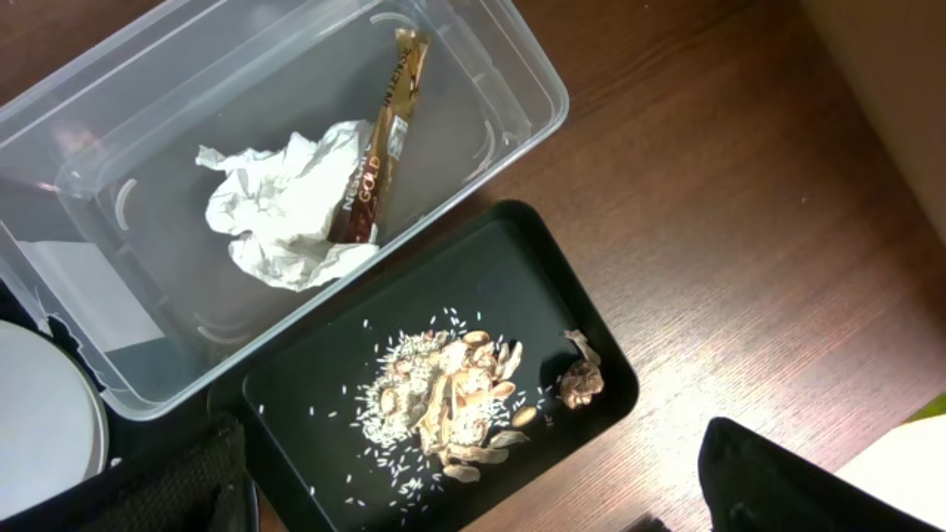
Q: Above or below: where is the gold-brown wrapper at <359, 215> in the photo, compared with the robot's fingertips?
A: Above.
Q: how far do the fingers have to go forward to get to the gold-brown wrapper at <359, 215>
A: Approximately 0.24 m.
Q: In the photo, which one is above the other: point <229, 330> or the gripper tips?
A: Point <229, 330>.
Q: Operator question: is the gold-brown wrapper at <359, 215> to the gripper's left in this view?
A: Yes.
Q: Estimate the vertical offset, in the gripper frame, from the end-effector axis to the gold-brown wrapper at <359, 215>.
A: Down 0.04 m.
